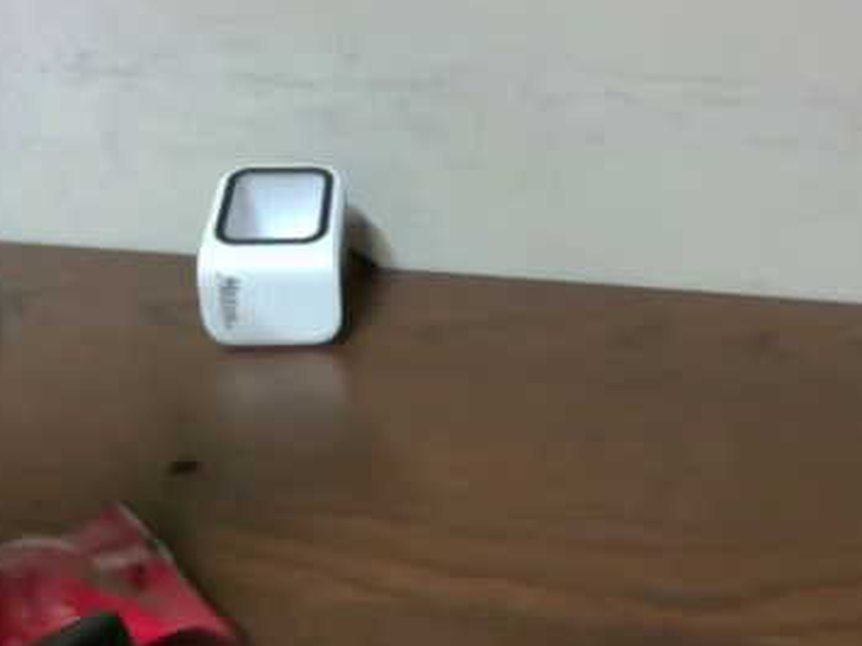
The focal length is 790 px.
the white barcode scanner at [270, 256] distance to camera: 47.8 centimetres
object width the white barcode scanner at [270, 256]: 8.7 centimetres
